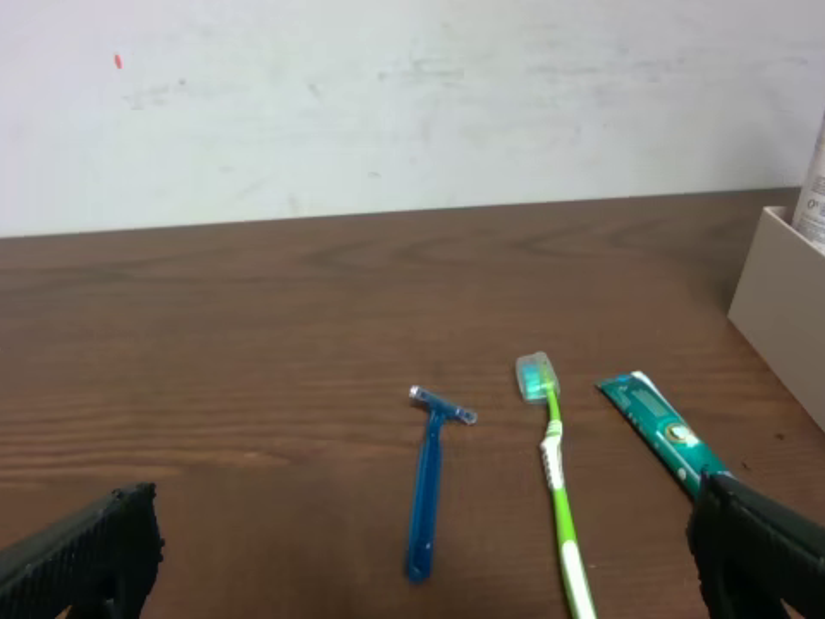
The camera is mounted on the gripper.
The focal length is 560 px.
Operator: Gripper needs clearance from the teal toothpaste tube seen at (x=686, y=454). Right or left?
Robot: left
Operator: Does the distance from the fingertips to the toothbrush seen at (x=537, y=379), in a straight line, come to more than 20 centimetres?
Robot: yep
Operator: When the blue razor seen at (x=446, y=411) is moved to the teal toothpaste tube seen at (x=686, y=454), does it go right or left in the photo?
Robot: right
